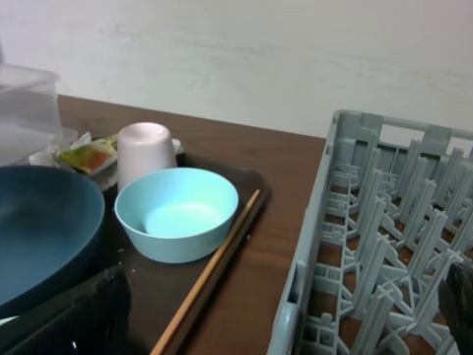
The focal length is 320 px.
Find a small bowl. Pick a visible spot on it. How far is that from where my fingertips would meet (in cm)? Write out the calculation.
Where the fingertips would meet: at (279, 293), depth: about 9.5 cm
Small bowl: at (176, 205), depth: about 37.2 cm
Ahead = object depth - fingertip depth = 37.2 - 9.5 = 27.7 cm
Right of the fingertips: about -12.0 cm
Down from the fingertips: about -0.1 cm
Distance = sqrt(ahead^2 + right^2 + down^2) = sqrt(27.7^2 + (-12.0)^2 + (-0.1)^2) = 30.2 cm
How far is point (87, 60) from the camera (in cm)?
63.2
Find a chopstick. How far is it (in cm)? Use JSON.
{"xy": [178, 317], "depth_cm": 25.3}
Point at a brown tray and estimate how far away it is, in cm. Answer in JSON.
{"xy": [161, 281], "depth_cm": 28.6}
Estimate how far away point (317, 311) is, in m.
0.272
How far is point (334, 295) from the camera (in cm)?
28.9
